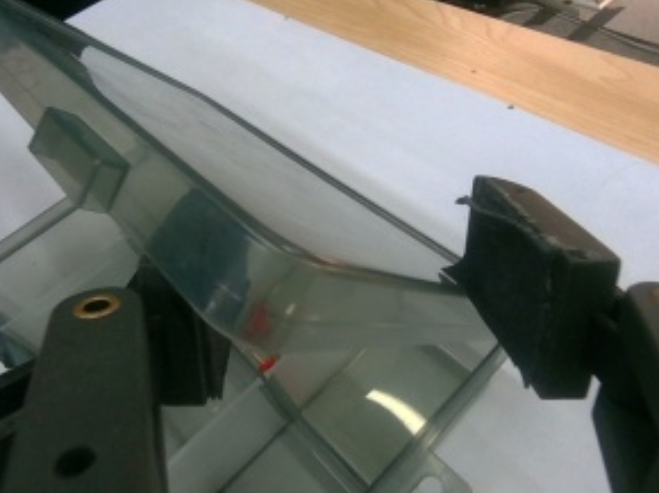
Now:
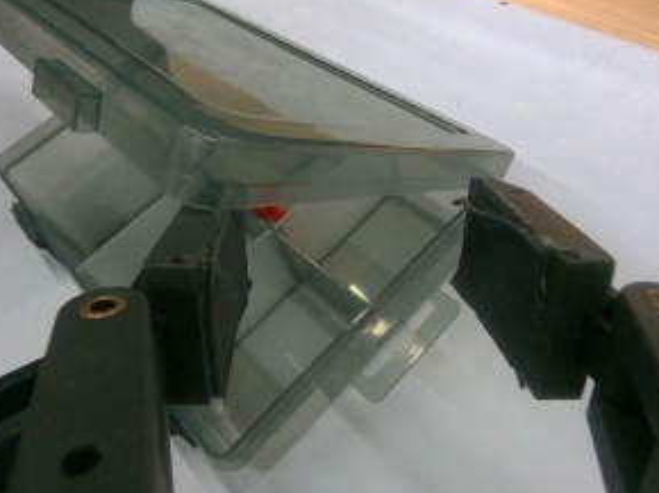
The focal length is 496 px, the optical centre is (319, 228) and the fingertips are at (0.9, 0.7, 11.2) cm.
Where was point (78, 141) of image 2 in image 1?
[60, 243]
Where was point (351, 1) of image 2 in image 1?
[352, 95]
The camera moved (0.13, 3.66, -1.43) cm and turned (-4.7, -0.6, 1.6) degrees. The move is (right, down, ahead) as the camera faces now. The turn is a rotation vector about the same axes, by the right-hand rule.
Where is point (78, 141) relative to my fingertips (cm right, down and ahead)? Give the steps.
In image 1: (60, 243)
Lens distortion: small
Corrected for the turn = (60, 243) rotated by (4.7, 0.6, -1.6) degrees = (66, 209)
Disparity in y = 209 - 141 = 68 px
Pixels from centre = 209 - 228 = -19 px
Depth = (focal length * move down - pixels from centre * move ahead) / disparity = (496 * 3.66 - (-19) * (-1.43)) / 68 = (1815.36 - 27.17) / 68 = 1788.19 / 68 = 26.3 cm
Right of the camera = (x - centre x) * depth / focal length = (78 - 319) * 26.3 / 496 = -12.8 cm
Down from the camera = (y - centre y) * depth / focal length = (141 - 228) * 26.3 / 496 = -4.6 cm
From the fingertips = (right, down, depth) - fingertips = (-12.8, -4.6, 26.3) - (0.9, 0.7, 11.2) = (-13.7, -5.3, 15.1) cm
Between the fingers? no
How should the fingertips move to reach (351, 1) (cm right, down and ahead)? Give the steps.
In image 1: (352, 95)
Lens distortion: small
Corrected for the turn = (352, 95) rotated by (4.7, 0.6, -1.6) degrees = (354, 49)
Disparity in y = 49 - 1 = 48 px
Pixels from centre = 49 - 228 = -179 px
Depth = (focal length * move down - pixels from centre * move ahead) / disparity = (496 * 3.66 - (-179) * (-1.43)) / 48 = (1815.36 - 255.97) / 48 = 1559.39 / 48 = 32.5 cm
Right of the camera = (x - centre x) * depth / focal length = (351 - 319) * 32.5 / 496 = 2.1 cm
Down from the camera = (y - centre y) * depth / focal length = (1 - 228) * 32.5 / 496 = -14.9 cm
From the fingertips = (right, down, depth) - fingertips = (2.1, -14.9, 32.5) - (0.9, 0.7, 11.2) = (1.2, -15.6, 21.3) cm
Between the fingers? no
